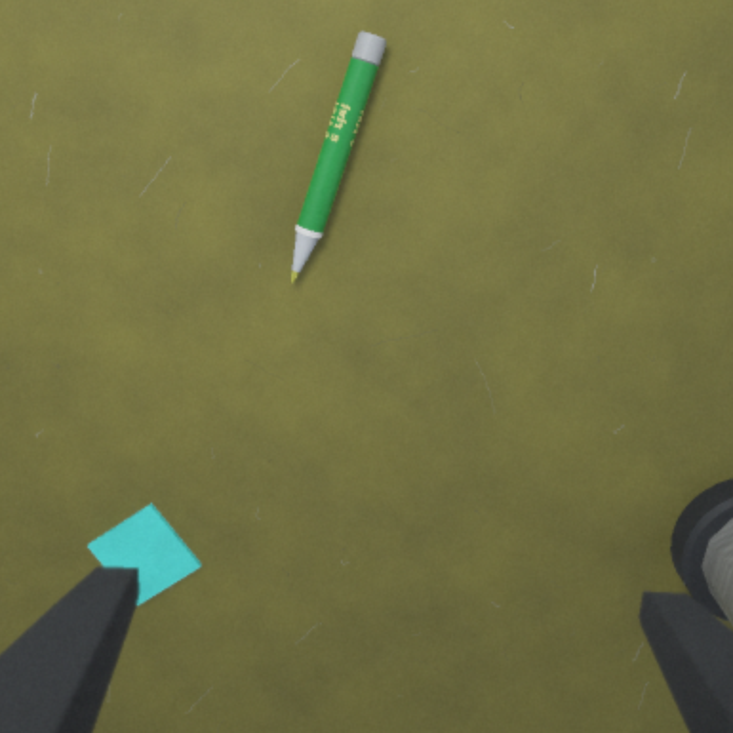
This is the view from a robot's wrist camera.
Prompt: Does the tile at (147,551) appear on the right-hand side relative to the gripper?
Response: no

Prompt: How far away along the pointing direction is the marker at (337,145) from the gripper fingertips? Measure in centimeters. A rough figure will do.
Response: Around 30 cm forward.

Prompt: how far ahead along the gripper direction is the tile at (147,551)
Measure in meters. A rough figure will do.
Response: Approx. 0.31 m.

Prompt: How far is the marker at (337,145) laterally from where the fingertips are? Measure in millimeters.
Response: From here, 12 mm to the left.

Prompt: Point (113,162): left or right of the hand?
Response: Easy: left.

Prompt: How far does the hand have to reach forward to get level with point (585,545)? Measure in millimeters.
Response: 305 mm more.

